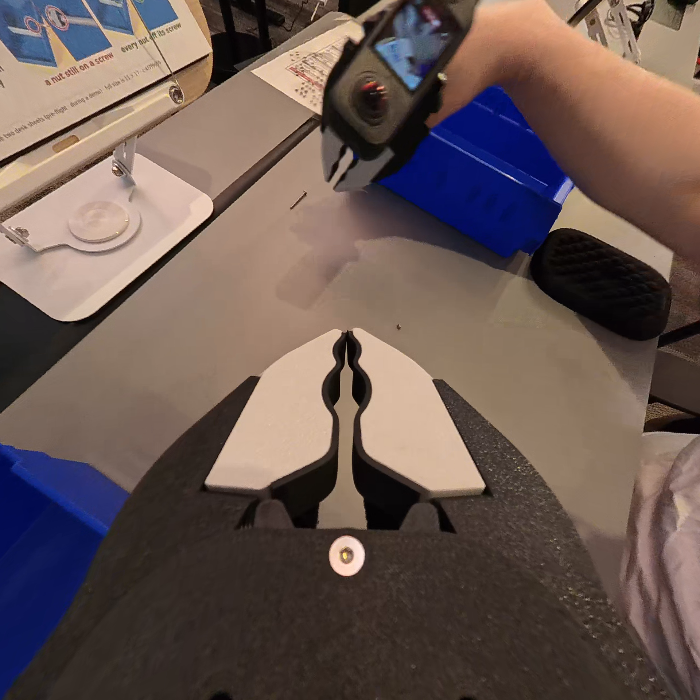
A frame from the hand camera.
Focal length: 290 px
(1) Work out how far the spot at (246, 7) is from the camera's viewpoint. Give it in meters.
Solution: The depth is 1.837 m.
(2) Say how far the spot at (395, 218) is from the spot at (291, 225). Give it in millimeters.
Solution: Approximately 146 mm.
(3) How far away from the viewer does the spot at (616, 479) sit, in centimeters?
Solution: Close to 31.5 cm.
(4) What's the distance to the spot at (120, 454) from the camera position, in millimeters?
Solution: Its depth is about 271 mm.
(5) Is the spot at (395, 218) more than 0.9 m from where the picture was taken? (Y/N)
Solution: N
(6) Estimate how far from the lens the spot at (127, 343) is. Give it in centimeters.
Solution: About 30.9 cm from the camera.
